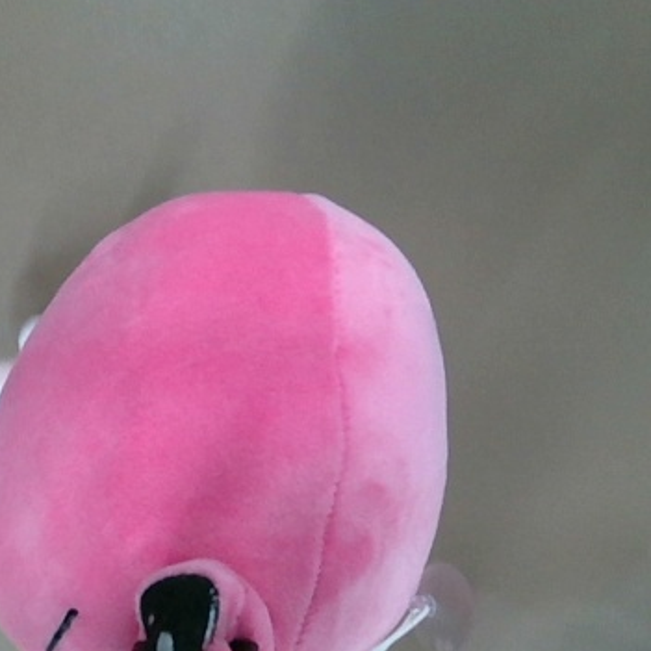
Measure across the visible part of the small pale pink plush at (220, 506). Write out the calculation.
True size ≈ 13.1 cm
Edges: (29, 337), (382, 649)
Apparent size = √((382 − 29)² + (649 − 337)²) = 471 px
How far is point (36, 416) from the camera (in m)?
0.188
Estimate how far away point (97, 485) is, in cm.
17.4
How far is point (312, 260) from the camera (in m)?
0.210
